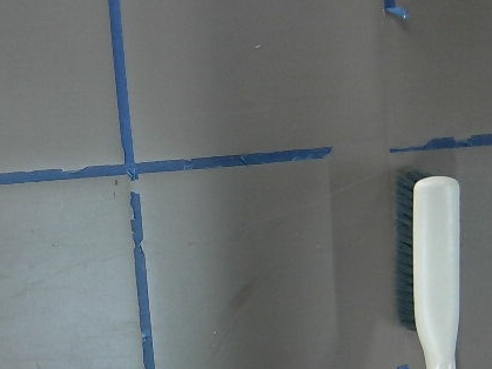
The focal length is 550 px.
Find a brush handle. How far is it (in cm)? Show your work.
Position in the image: (438, 192)
Edges: (413, 296), (458, 296)
Size in the image = 458 − 413 = 45 px
Real size ≈ 3.7 cm
Depth = focal length × real size / size in the image = 550 × 3.7 / 45 = 45.2 cm
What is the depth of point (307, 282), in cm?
51.9
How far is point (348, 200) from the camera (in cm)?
50.5
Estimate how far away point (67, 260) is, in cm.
51.4
